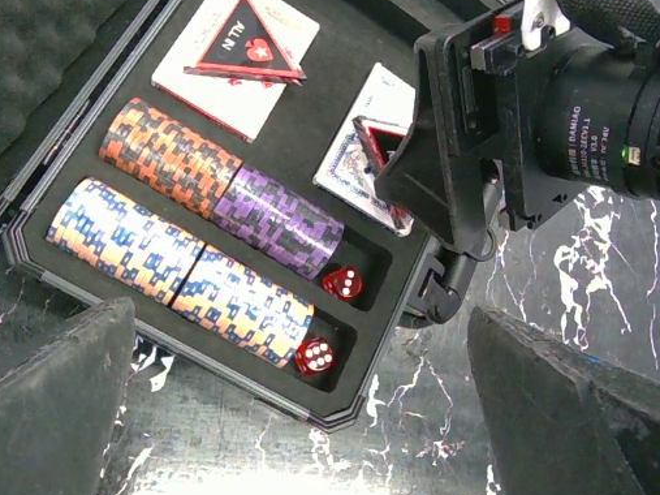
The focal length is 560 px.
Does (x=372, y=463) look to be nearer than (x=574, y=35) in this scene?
No

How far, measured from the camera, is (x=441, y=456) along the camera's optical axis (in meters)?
0.385

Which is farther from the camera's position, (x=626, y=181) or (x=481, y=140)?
(x=481, y=140)

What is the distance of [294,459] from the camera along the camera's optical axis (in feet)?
1.145

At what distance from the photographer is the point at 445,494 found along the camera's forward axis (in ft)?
1.248

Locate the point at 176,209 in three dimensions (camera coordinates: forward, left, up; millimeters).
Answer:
(300, 83, 21)

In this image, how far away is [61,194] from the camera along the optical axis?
11.06 inches

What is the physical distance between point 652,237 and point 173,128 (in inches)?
16.48

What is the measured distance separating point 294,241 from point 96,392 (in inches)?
7.43

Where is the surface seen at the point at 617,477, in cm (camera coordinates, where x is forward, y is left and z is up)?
(8.0, -4.0, -3.2)

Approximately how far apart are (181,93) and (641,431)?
285mm

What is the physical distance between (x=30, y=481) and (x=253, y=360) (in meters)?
0.207

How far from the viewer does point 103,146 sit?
28.6 cm

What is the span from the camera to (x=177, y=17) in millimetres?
320

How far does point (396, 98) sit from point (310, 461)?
234 mm

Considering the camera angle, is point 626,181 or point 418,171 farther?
point 418,171

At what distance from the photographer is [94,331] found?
0.120m

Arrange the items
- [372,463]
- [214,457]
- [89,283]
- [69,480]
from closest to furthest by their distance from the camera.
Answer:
[69,480] → [89,283] → [214,457] → [372,463]

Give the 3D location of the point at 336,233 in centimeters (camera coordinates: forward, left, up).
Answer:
(31.3, -0.3, 0.8)

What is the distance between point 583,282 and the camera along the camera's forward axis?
1.505 feet

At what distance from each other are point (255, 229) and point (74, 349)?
0.194 meters

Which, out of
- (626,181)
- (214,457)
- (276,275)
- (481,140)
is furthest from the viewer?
(214,457)

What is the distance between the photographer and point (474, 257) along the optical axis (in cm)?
39.1
